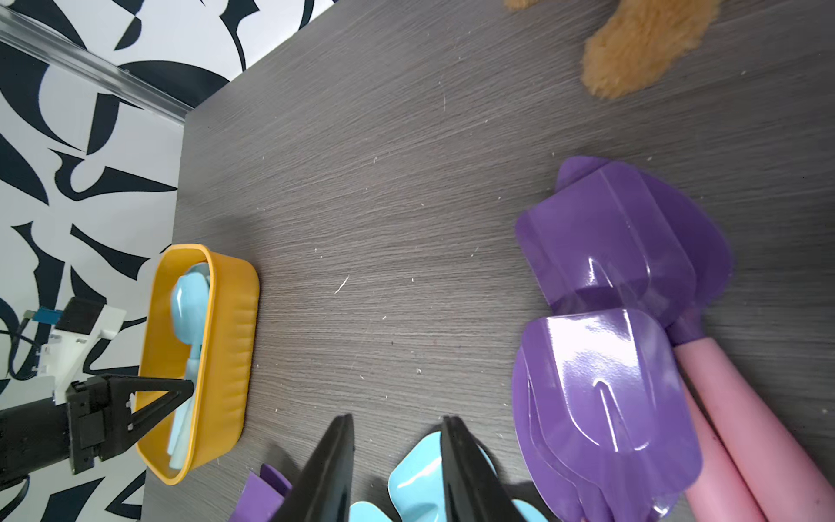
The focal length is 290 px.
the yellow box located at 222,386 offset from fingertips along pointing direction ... 0.167 meters
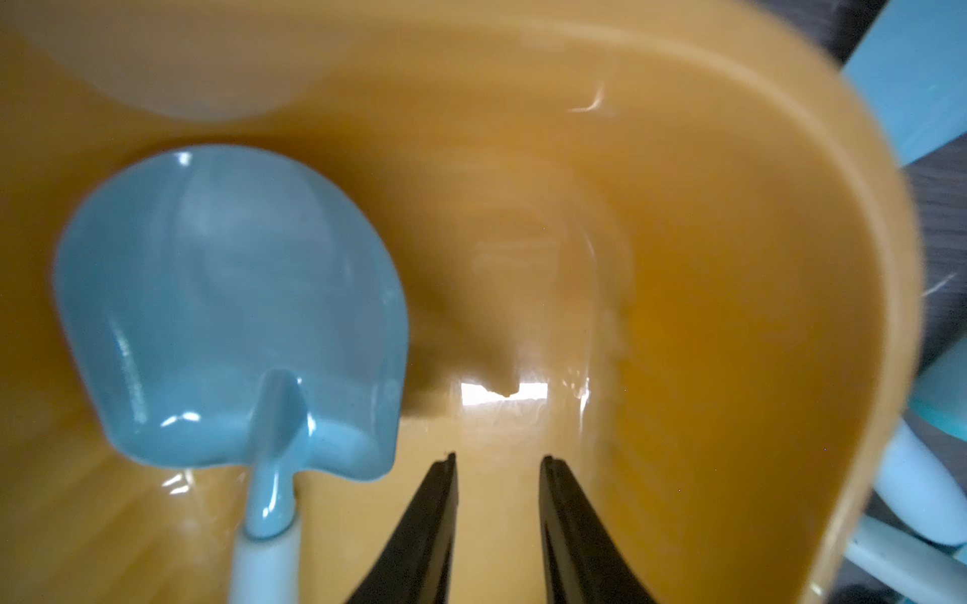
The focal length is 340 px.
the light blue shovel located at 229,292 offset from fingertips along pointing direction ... 0.017 meters
